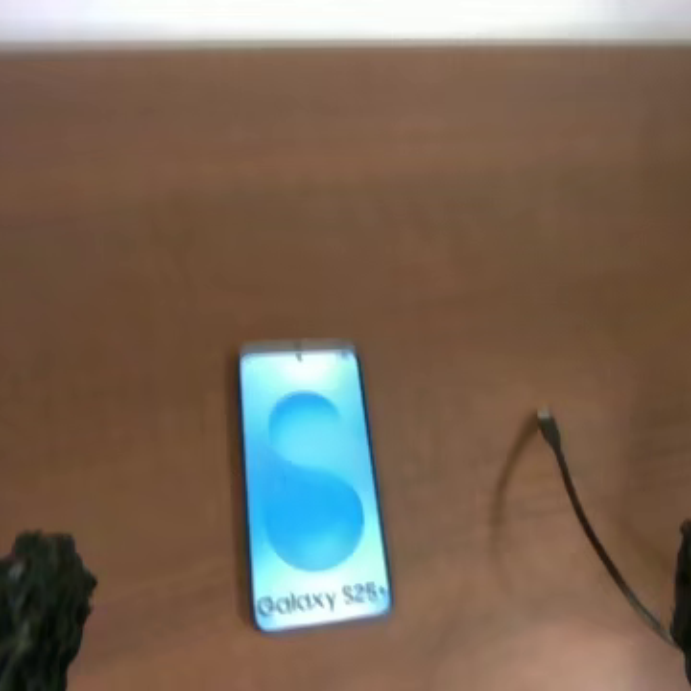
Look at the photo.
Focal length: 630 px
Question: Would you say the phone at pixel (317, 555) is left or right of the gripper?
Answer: left

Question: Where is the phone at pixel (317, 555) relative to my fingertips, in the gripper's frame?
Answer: 3.6 cm to the left, 17.9 cm down, 18.3 cm forward

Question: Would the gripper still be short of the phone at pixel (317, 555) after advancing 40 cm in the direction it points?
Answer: nope

